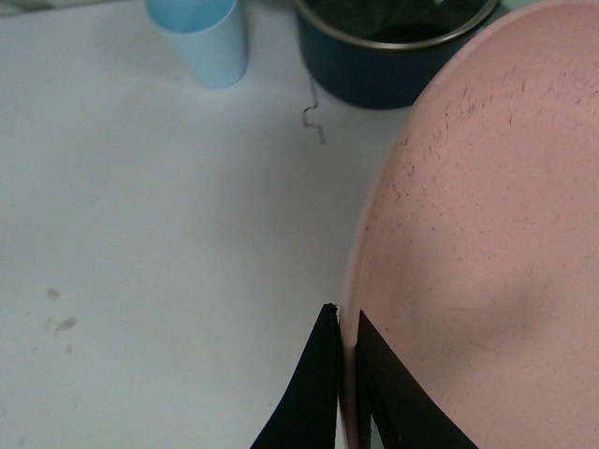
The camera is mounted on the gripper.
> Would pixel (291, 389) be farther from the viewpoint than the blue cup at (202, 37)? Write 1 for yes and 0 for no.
0
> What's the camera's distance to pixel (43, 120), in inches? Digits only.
14.5
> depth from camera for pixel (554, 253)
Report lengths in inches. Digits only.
5.8
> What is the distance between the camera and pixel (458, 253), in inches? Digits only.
5.2
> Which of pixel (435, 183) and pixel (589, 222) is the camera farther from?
pixel (589, 222)
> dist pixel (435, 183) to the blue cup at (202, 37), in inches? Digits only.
9.4
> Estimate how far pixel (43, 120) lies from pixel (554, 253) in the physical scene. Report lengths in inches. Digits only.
17.1
